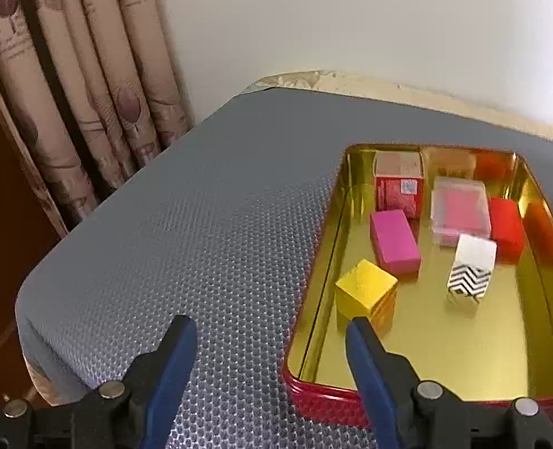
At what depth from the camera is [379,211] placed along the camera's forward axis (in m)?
0.281

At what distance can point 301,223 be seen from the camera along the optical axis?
0.320 m

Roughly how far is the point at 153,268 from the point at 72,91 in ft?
1.576

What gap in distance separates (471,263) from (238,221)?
21.1cm

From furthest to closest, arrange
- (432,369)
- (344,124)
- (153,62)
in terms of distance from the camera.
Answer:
(153,62), (344,124), (432,369)

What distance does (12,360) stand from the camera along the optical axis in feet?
2.138

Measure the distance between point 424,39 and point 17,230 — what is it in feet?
2.897

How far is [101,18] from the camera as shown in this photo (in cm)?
53.7

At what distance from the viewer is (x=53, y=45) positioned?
0.475 metres

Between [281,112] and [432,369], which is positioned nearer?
[432,369]

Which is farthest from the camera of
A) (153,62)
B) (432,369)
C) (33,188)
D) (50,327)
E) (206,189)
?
(153,62)

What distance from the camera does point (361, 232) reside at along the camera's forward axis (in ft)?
0.962

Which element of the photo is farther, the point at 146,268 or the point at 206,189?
the point at 206,189

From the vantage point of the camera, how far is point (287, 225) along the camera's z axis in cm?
32.0

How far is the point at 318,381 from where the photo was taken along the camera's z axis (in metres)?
0.202

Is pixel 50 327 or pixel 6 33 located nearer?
pixel 50 327

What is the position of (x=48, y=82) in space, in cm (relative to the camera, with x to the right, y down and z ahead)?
(-42.9, -27.1, 50.9)

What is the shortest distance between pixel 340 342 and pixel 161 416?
16.7 centimetres

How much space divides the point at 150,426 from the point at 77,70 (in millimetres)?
682

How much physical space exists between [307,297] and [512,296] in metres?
0.168

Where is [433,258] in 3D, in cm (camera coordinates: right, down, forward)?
(12.7, 2.7, 25.8)

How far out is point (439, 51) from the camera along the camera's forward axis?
479 mm

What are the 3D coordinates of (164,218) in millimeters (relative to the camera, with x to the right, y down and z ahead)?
(-116, -6, 346)
